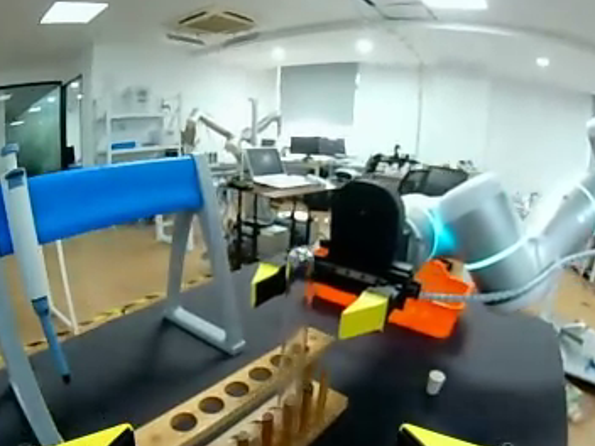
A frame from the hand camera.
1. Estimate the true distance between point (x=5, y=115) and point (x=215, y=16). Use a full sentence.
Point (x=5, y=115) and point (x=215, y=16) sit about 11.6 ft from each other.
2. What's the camera's distance to point (x=425, y=107)? Use a full sentence.
The distance from the camera to point (x=425, y=107) is 16.3 ft.
3. Is point (x=568, y=288) at less than 4.2 ft from the camera?
no
4. Along the viewing direction, how far away is point (x=5, y=115)? Use a full sentence.
The camera sees point (x=5, y=115) at a depth of 13.2 ft.
